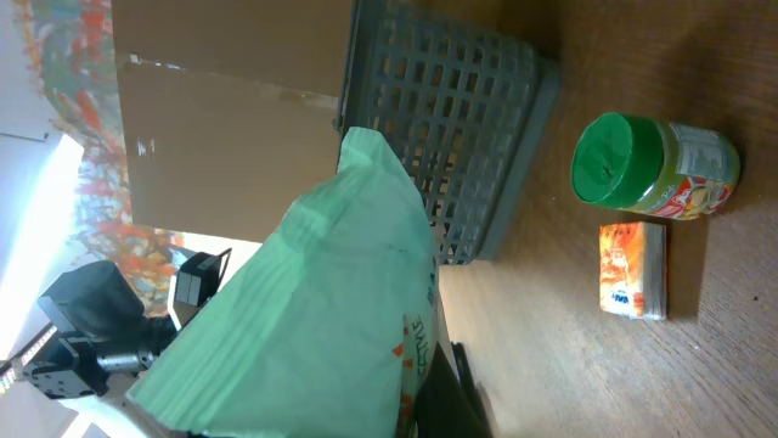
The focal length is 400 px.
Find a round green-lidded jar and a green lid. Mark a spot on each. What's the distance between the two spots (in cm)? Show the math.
Round green-lidded jar: pixel (654, 168), depth ≈ 25.2 cm
Green lid: pixel (616, 159), depth ≈ 26.5 cm
Offset across the image ≈ 1.9 cm
Depth offset = 26.5 - 25.2 = 1.3 cm
Total distance = √(offset across the image² + depth offset²) = √(1.9² + 1.3²) = 2.3 cm
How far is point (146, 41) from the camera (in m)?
0.844
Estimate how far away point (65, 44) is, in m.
2.304
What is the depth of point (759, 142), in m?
0.254
